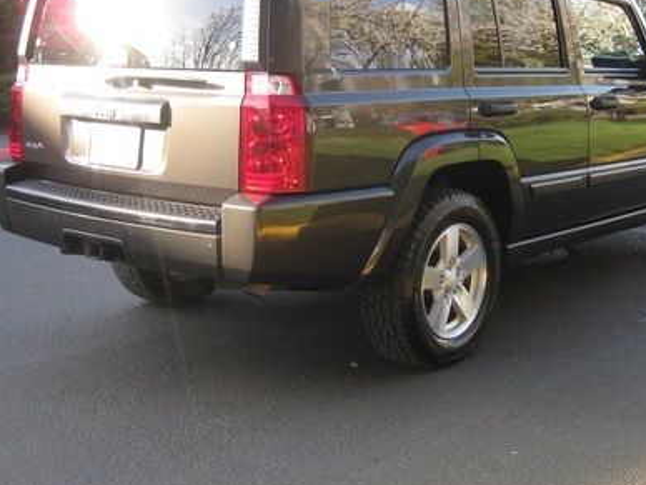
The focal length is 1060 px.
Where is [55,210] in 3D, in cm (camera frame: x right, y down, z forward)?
(-123, -15, 493)

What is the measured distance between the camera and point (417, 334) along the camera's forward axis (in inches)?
190

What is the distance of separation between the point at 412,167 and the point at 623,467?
154cm

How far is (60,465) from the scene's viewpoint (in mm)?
4007

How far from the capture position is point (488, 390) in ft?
15.7

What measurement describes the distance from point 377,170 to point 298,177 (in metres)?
0.44

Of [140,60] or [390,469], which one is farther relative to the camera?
[140,60]

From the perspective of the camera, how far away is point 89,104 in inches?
191

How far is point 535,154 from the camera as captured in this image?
18.0ft

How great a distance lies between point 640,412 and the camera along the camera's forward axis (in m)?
4.49

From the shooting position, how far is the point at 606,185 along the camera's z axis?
6.08 metres

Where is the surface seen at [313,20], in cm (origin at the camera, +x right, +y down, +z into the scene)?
(-4, -92, 436)

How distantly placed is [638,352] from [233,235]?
2.25 metres

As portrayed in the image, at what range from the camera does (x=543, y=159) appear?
5541 millimetres

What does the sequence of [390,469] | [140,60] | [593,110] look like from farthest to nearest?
1. [593,110]
2. [140,60]
3. [390,469]

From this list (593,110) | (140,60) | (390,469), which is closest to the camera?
(390,469)

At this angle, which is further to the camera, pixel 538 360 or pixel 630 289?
pixel 630 289

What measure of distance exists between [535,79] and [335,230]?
1746 mm

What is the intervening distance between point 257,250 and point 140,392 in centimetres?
97

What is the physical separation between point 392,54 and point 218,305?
207 centimetres

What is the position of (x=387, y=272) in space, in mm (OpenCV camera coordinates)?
(286, 133, 4750)

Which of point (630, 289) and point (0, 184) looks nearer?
point (0, 184)

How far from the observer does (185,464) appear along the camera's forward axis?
4005 mm
